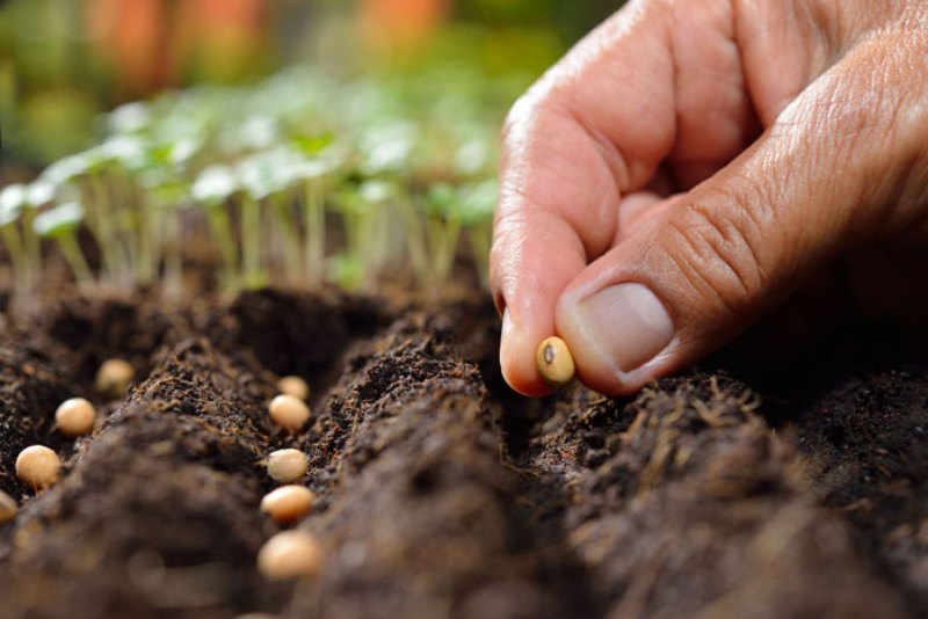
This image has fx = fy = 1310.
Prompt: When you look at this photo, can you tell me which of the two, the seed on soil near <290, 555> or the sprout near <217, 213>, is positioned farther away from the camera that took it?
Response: The sprout

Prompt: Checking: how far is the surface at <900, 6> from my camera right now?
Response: 22.7 cm

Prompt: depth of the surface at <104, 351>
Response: 28.1 cm

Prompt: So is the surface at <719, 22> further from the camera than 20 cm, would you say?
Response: Yes

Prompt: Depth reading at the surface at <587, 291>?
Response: 22.4 cm

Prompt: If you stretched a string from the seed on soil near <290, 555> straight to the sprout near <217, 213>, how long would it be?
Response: 14.5 cm

